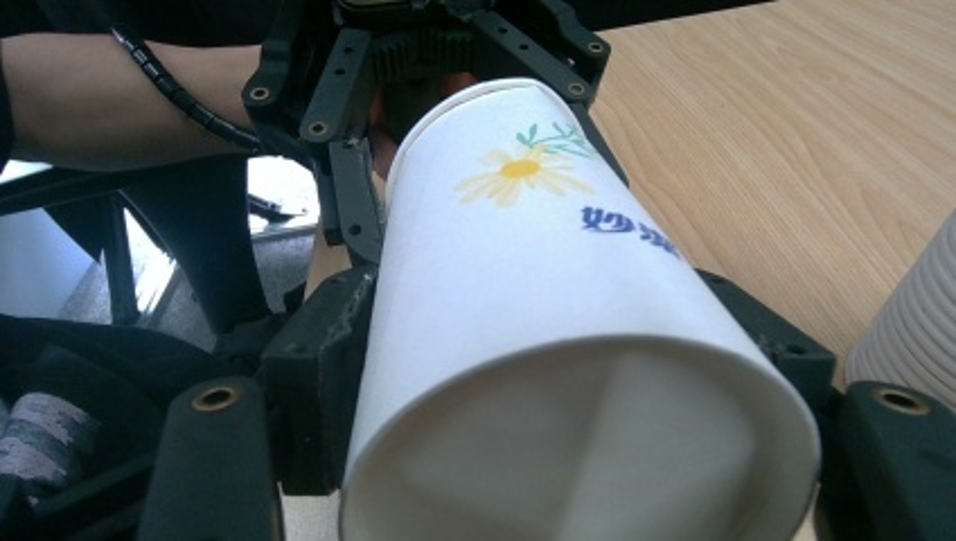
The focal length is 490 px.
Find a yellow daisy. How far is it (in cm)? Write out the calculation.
Position in the image: (535, 170)
Endpoints: (458, 185), (569, 167)
Apparent size = sqrt((569 - 458)^2 + (185 - 167)^2) = 112 px
Real size ≈ 1.9 cm
Depth = focal length * real size / apparent size = 490 * 1.9 / 112 = 8.3 cm
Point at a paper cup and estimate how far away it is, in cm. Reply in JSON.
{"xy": [578, 413], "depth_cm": 6.1}
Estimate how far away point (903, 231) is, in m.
0.259
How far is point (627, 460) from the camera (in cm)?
6.5
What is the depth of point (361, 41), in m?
0.152
